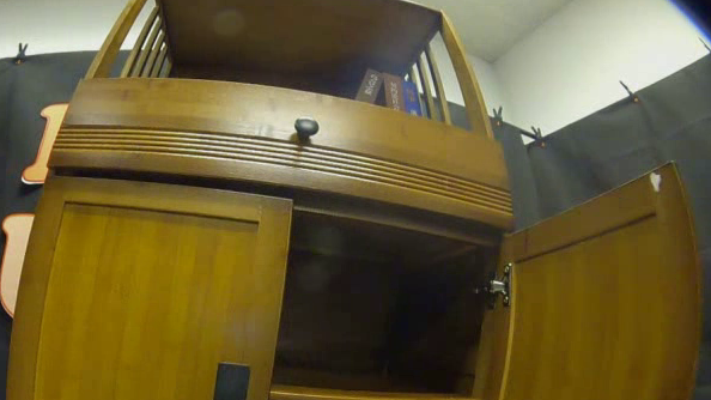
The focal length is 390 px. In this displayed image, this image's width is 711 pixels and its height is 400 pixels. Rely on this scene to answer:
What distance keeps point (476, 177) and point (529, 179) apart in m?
0.726

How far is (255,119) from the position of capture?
413 millimetres

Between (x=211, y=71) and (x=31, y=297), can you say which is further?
(x=211, y=71)

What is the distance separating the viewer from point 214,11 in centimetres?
70.2

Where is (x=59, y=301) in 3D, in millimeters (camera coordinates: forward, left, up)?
(273, 280, -100)

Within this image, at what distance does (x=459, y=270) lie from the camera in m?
0.565

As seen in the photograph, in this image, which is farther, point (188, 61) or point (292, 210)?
point (188, 61)

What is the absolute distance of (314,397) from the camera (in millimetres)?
320

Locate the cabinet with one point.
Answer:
(277,331)

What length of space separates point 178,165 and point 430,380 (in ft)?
1.620

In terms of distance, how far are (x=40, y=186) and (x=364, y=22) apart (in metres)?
0.872

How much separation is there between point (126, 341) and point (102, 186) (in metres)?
0.186

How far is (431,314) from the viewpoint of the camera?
61.2 centimetres

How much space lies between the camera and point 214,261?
34.7 centimetres

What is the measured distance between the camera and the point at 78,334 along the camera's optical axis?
269mm

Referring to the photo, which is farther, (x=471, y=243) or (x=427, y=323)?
(x=427, y=323)

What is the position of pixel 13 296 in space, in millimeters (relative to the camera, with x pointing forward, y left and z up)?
(572, 746, -206)

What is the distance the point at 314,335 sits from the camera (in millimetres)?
690
